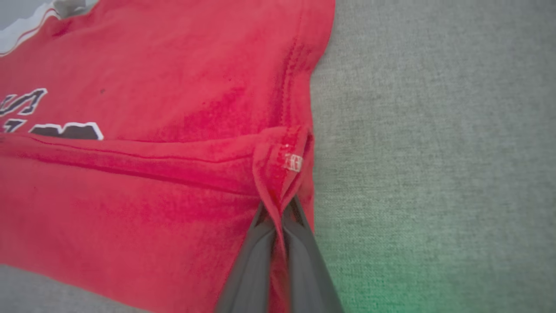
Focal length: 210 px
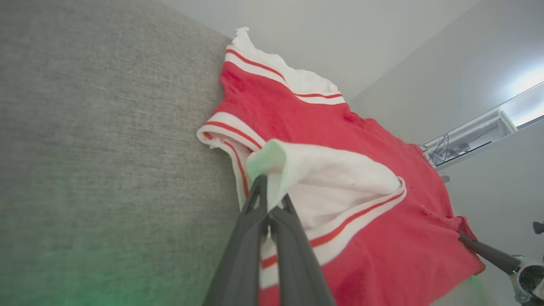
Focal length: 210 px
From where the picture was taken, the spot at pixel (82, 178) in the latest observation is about 8.2 centimetres away.
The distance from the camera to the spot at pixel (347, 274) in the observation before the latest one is 8.8 centimetres.
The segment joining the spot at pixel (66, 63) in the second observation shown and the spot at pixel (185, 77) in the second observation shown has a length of 6.3 centimetres.
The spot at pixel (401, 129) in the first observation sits 10.1 centimetres from the camera.
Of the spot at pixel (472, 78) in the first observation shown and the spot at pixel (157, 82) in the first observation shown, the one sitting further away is the spot at pixel (157, 82) in the first observation shown.
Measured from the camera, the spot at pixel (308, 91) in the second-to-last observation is 11.4 centimetres away.
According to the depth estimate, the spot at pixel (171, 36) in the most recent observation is 15.9 centimetres from the camera.
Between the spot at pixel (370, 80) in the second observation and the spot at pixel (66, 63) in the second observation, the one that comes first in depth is the spot at pixel (66, 63) in the second observation.
